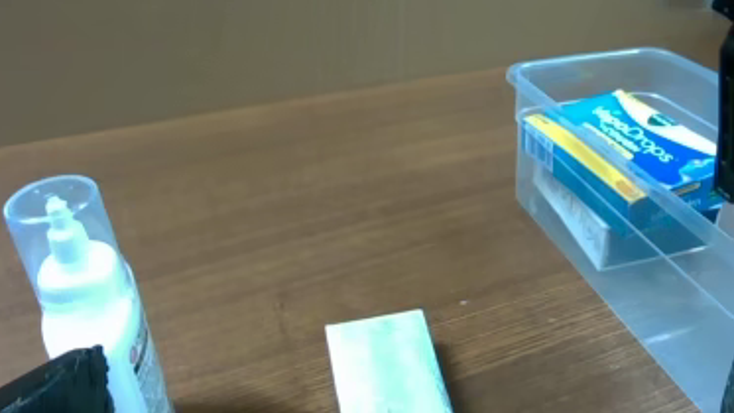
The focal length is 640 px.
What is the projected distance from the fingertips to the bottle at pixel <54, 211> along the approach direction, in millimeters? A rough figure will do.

107 mm

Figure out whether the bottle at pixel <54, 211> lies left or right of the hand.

left

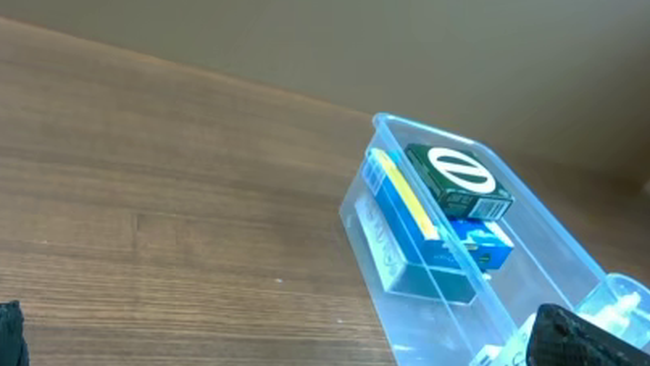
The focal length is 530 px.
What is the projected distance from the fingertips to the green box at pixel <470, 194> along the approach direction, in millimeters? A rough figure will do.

257 mm

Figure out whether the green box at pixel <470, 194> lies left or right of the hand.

right

